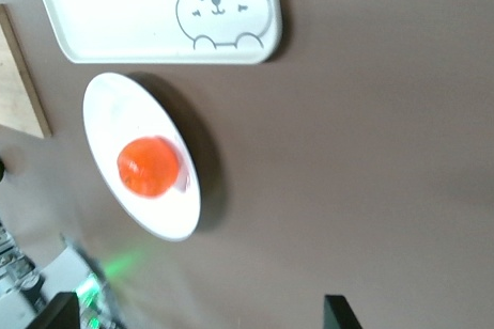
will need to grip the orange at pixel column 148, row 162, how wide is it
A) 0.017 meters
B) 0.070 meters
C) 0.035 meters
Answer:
B) 0.070 meters
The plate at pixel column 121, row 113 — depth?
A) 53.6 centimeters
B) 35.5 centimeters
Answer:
A) 53.6 centimeters
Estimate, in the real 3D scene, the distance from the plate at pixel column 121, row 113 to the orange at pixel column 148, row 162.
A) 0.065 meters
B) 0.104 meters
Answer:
B) 0.104 meters
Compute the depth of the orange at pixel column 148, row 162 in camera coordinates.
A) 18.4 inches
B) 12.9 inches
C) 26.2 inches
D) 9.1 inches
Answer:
A) 18.4 inches
